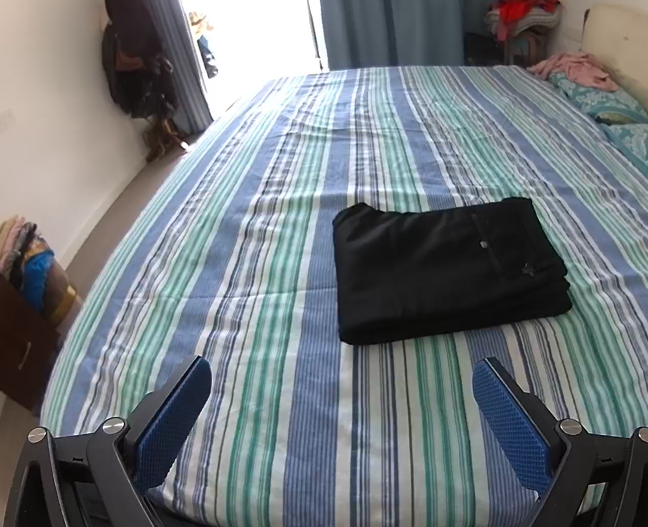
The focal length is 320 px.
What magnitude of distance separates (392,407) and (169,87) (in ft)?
8.08

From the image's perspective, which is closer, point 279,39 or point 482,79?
point 482,79

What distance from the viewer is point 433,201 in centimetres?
54.4

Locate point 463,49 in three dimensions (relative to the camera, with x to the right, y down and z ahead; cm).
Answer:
(96.0, -151.5, 168.6)

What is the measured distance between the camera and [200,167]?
82.2 cm

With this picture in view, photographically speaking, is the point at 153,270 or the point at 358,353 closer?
the point at 358,353

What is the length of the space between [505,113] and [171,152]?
2.35m

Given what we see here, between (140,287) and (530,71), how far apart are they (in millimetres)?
1858

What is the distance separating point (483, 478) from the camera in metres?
0.22

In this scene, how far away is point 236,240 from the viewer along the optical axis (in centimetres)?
55.9

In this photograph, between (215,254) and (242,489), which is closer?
(242,489)

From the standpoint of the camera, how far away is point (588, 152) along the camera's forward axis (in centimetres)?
62.3

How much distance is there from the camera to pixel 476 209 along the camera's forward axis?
43.2cm

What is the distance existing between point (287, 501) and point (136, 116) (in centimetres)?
254.0

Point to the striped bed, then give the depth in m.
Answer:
(293, 175), 0.685 m

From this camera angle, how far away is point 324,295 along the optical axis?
0.43 meters

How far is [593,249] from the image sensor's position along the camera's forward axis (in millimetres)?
406

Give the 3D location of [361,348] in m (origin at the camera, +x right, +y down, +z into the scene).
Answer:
(0.043, 0.098, 0.357)
